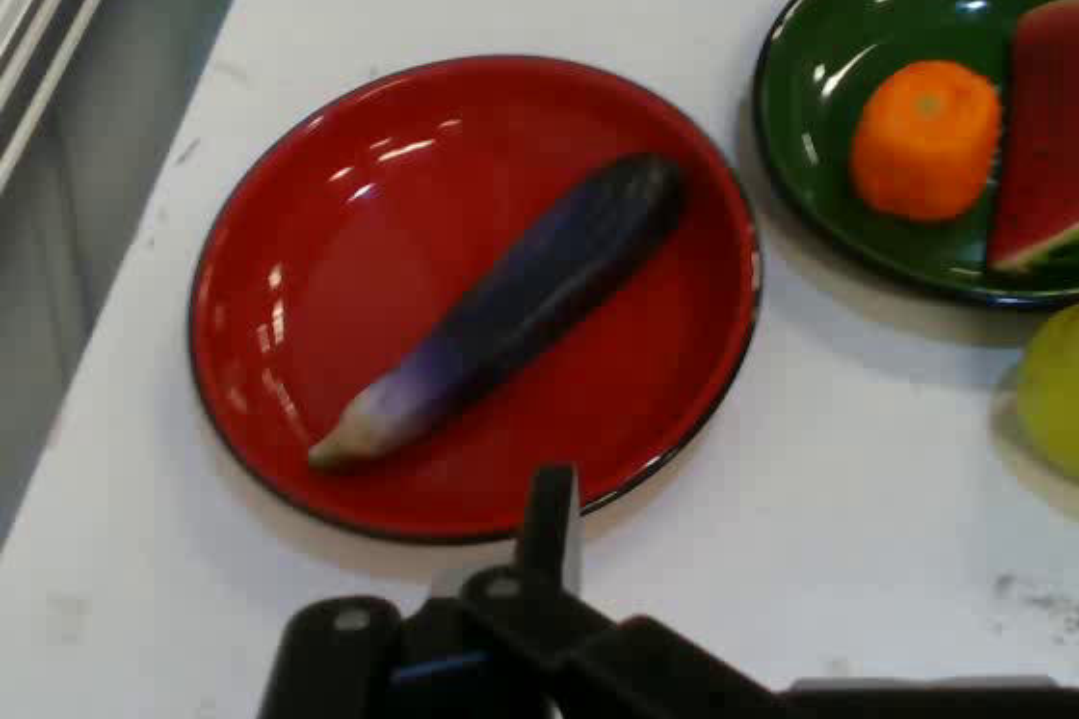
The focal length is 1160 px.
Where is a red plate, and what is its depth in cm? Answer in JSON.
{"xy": [392, 199], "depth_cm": 56.2}
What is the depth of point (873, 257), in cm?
49.3
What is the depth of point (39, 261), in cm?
76.7
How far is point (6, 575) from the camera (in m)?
0.48
